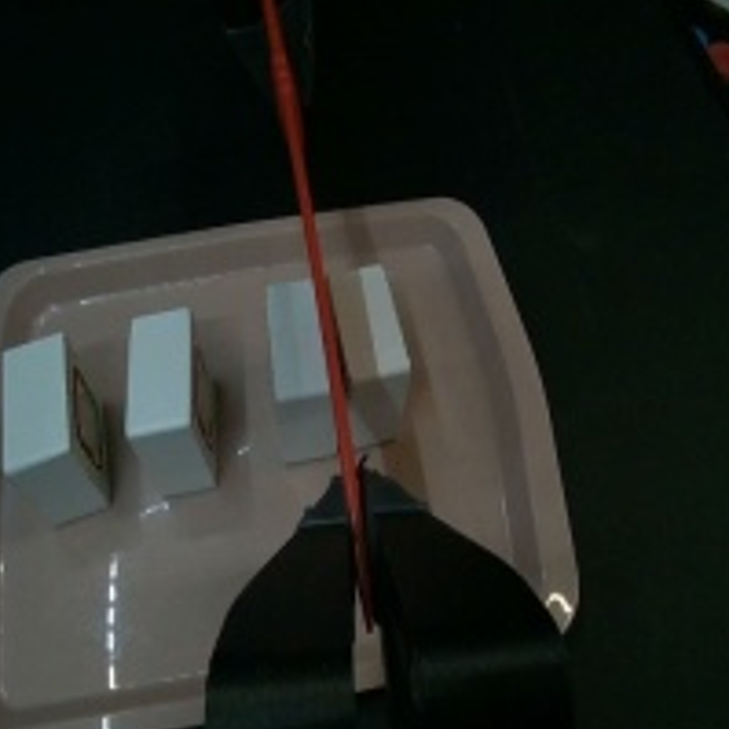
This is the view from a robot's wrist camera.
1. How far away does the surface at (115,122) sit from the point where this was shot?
As far as I can tell, the surface at (115,122) is 10.8 in from the camera.
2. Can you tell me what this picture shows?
A dark gripper holds a thin red object above a pale pinkish tray with several whitish box-shaped blocks on it, against a dark surface.
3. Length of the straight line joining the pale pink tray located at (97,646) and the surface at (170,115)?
distance from the pale pink tray located at (97,646) to the surface at (170,115) is roughly 7.3 in
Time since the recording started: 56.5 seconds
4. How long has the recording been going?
56.5 seconds
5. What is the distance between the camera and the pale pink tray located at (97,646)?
In camera coordinates, the pale pink tray located at (97,646) has a depth of 7.0 in.
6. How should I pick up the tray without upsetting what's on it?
Hold it by opposite edges and keep it level as you lift.
